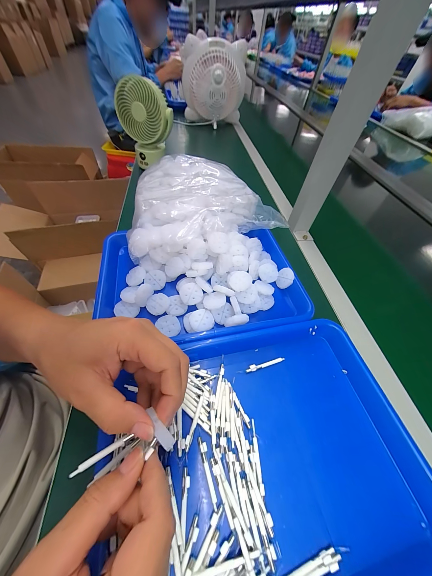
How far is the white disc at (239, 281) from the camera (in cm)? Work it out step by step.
Edge pixels: (227, 281), (252, 281)
True span ≈ 4.2 cm
Span in the image = 252 − 227 = 25 px
Focal length ≈ 200 px
Distance = focal length × true span / span in the image = 200 × 4.2 / 25 = 33.6 cm
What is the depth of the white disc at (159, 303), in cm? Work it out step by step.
Edge pixels: (146, 304), (169, 304)
True span ≈ 3.7 cm
Span in the image = 169 − 146 = 23 px
Distance = focal length × true span / span in the image = 200 × 3.7 / 23 = 32.2 cm
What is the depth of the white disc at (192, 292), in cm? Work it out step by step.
Edge pixels: (179, 294), (203, 294)
True span ≈ 3.9 cm
Span in the image = 203 − 179 = 24 px
Distance = focal length × true span / span in the image = 200 × 3.9 / 24 = 32.5 cm
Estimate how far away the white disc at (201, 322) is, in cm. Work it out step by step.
Edge pixels: (188, 320), (214, 320)
True span ≈ 3.9 cm
Span in the image = 214 − 188 = 26 px
Distance = focal length × true span / span in the image = 200 × 3.9 / 26 = 30.0 cm
